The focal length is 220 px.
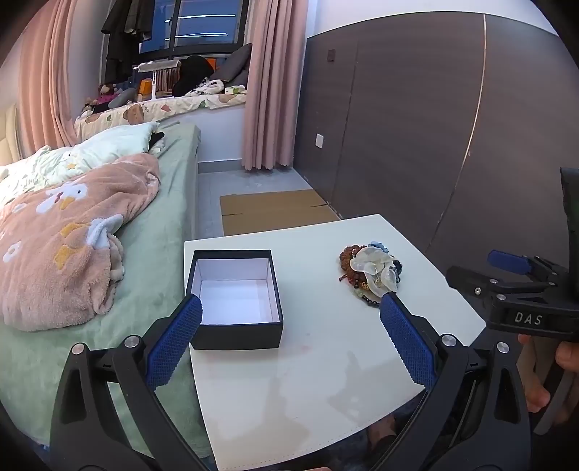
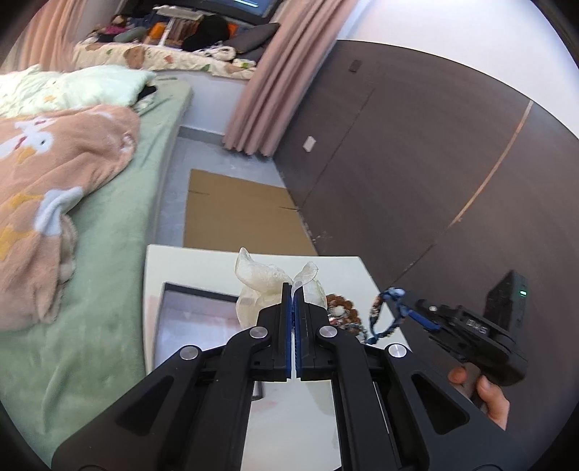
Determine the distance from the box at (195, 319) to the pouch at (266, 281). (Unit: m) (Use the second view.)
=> 0.178
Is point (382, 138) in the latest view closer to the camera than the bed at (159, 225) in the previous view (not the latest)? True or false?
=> False.
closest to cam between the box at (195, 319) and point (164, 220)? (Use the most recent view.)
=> box at (195, 319)
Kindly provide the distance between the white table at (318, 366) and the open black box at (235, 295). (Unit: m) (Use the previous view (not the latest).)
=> 0.148
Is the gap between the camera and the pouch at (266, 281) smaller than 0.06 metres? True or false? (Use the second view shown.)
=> False.
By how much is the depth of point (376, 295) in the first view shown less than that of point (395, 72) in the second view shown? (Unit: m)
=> 0.498
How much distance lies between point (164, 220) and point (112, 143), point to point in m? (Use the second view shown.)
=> 0.596
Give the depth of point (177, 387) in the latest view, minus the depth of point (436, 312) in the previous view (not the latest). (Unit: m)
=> -0.243
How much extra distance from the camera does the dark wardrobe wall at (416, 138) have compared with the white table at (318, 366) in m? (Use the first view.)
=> 0.491
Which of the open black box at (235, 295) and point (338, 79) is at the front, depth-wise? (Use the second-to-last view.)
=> open black box at (235, 295)
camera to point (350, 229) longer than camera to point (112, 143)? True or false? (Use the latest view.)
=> True.
